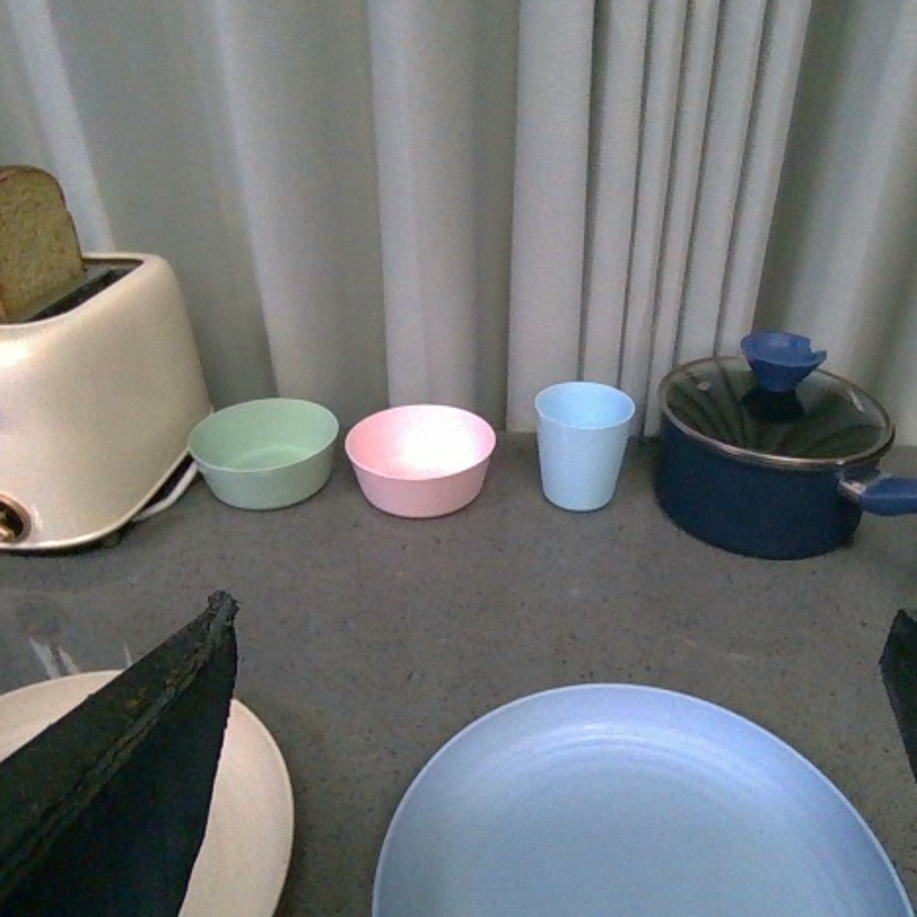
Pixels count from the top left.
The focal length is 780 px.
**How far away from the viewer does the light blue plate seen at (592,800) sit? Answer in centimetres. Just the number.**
38.0

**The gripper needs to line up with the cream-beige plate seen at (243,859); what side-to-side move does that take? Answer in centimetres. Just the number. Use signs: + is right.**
-11.6

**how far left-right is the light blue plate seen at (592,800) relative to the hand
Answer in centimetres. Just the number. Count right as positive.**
4.1

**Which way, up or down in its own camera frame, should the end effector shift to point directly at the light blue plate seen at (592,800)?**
down

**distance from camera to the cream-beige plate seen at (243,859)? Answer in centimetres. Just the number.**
33.9

